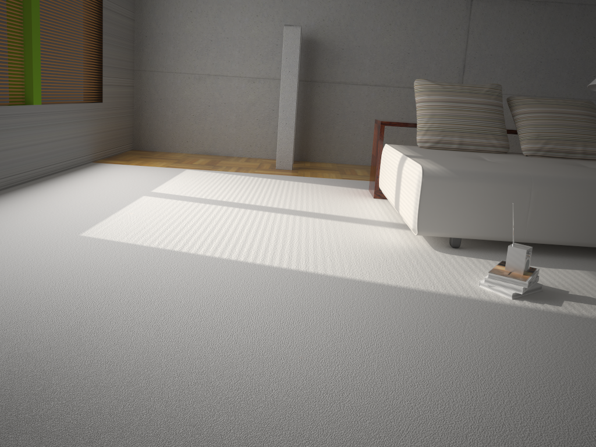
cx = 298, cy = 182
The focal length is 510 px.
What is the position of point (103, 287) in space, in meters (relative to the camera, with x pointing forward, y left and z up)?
(2.30, 0.87, -0.47)

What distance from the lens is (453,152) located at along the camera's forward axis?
4186 mm

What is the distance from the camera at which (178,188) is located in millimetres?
4653

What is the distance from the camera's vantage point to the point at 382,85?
6.96 meters

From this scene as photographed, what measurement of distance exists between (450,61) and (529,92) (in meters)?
1.14

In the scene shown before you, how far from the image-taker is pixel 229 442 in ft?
4.39

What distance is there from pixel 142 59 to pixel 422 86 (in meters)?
4.07

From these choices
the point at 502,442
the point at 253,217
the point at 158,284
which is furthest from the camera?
the point at 253,217

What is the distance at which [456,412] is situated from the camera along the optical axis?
5.02 feet

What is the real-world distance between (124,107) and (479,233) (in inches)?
200

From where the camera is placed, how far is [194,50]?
6925 millimetres

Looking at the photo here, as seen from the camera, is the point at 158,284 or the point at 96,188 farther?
the point at 96,188

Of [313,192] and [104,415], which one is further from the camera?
[313,192]

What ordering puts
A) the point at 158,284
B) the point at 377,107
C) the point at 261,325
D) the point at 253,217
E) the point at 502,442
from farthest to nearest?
the point at 377,107 → the point at 253,217 → the point at 158,284 → the point at 261,325 → the point at 502,442

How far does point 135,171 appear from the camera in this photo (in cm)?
540

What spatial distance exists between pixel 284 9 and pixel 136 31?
6.58 feet

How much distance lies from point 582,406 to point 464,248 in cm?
173

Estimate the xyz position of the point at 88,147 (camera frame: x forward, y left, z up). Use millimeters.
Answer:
(5672, 2313, 384)

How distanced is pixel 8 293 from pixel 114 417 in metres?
1.06

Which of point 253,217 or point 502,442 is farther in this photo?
point 253,217

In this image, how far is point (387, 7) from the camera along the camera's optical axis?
678cm

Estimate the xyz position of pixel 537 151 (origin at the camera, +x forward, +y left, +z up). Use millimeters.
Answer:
(4246, -1977, 258)

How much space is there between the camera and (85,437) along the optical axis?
132cm
